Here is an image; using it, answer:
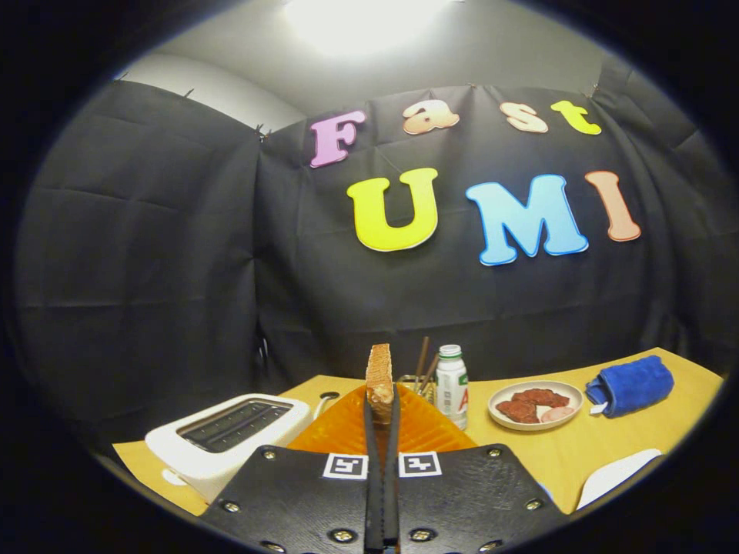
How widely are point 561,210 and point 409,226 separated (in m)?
0.511

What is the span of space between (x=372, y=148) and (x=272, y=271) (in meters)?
0.703

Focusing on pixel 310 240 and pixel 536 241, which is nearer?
pixel 536 241

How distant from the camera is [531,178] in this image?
64.3cm

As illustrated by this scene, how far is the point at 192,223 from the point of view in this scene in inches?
29.89

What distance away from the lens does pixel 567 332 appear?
0.550 metres

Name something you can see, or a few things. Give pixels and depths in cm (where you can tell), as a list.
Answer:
- counter (573,454)
- white toaster (230,435): 17.3 cm

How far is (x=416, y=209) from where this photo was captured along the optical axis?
0.800m

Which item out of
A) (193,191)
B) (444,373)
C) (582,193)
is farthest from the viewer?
(193,191)

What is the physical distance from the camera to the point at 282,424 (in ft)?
0.663

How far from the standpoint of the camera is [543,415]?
0.310 metres

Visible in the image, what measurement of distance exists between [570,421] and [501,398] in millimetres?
179

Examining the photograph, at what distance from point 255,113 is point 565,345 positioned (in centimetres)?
224.1

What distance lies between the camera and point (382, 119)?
91.8cm

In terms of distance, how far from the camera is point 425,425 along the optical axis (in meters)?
0.089

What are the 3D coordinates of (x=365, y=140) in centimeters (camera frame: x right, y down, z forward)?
(-2.5, -67.3, 93.4)

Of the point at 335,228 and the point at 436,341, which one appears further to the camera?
the point at 335,228

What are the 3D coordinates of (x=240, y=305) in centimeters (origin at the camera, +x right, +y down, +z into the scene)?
(-52.2, 12.4, 92.0)
